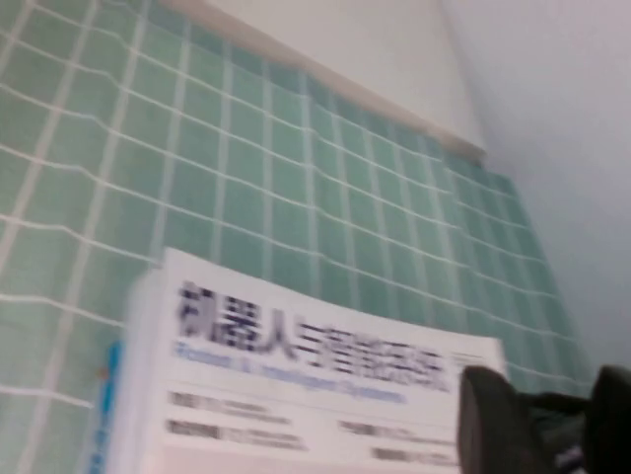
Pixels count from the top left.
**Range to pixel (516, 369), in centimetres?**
52.1 cm

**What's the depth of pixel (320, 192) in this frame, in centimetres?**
50.5 cm

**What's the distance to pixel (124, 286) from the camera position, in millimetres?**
339 mm

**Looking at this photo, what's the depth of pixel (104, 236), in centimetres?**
35.1 cm

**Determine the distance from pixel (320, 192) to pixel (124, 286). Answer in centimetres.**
21.3 cm

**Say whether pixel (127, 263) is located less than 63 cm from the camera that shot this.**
yes

